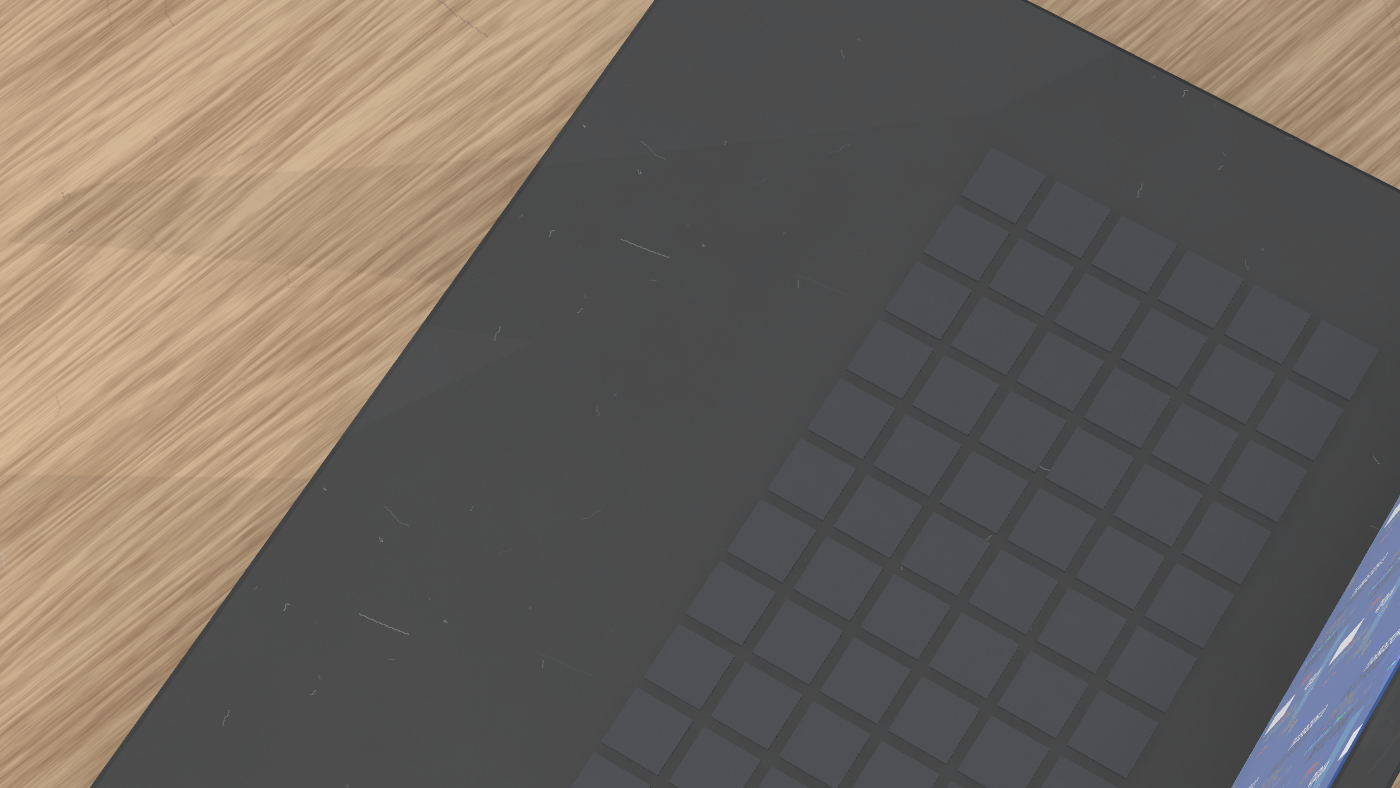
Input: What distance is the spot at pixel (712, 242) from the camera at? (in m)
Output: 0.832
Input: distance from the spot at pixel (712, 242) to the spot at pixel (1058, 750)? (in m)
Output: 0.159
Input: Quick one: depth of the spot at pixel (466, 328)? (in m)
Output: 0.825
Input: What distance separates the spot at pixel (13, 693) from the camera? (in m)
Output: 0.802
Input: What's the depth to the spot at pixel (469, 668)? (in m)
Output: 0.788
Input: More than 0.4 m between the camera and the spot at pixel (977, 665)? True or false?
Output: true
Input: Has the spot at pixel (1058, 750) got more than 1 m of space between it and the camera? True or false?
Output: false
